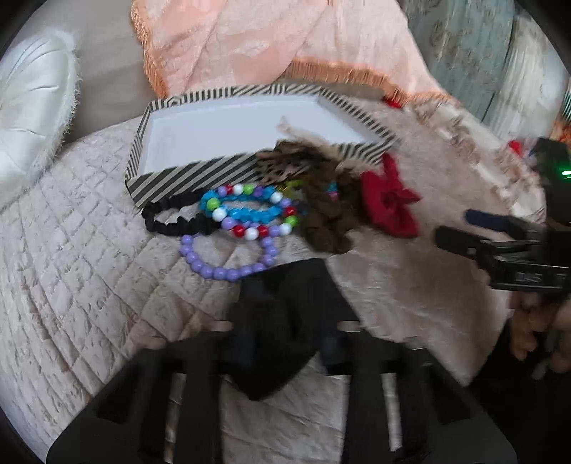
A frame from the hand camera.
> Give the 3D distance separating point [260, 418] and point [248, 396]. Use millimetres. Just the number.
18
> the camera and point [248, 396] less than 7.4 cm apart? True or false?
false
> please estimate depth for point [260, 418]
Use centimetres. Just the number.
9.4
